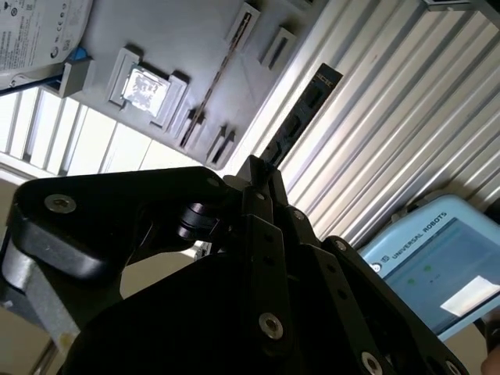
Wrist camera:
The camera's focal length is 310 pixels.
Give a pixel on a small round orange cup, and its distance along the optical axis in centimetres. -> I can't tell, because I don't see any small round orange cup.
Give the pixel coordinates of the plate. -> (157, 32)
